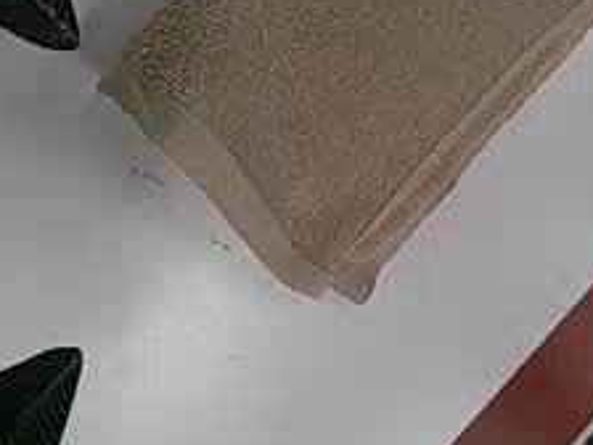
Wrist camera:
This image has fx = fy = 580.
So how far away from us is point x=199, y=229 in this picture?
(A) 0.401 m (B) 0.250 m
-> (B) 0.250 m
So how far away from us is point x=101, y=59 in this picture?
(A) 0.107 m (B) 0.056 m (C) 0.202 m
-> (C) 0.202 m
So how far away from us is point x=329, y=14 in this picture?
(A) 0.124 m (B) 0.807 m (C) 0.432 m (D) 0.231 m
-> (D) 0.231 m
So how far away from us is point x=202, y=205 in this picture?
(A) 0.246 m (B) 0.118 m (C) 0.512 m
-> (A) 0.246 m
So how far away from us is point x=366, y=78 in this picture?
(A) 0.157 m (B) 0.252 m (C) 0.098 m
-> (B) 0.252 m
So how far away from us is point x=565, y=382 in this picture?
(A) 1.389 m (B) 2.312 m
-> (B) 2.312 m
